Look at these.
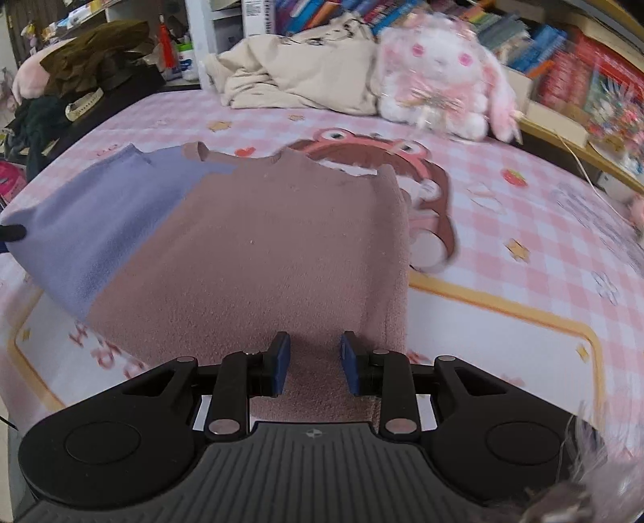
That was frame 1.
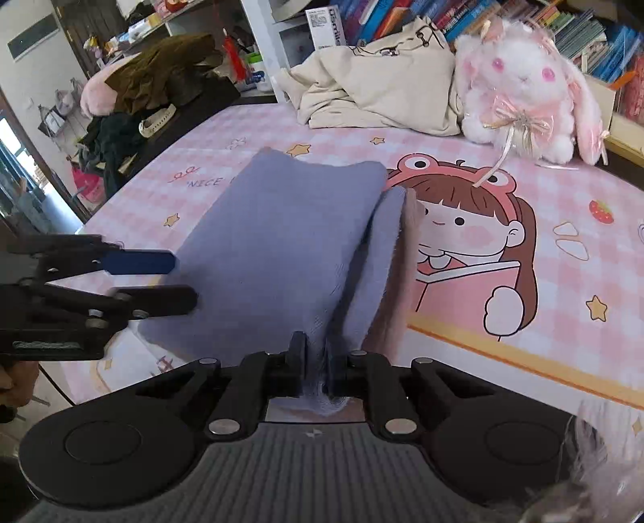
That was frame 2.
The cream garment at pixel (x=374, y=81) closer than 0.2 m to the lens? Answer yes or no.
No.
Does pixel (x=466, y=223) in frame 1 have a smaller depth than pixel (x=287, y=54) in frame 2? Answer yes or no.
Yes.
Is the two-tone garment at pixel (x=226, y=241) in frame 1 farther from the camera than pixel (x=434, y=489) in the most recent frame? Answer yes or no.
Yes.
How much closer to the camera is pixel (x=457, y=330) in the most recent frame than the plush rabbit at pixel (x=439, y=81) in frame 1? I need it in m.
0.106
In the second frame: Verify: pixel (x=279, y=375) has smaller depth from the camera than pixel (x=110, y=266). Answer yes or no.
Yes.
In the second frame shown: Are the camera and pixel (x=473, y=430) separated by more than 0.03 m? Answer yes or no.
Yes.
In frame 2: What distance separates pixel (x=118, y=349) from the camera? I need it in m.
0.258
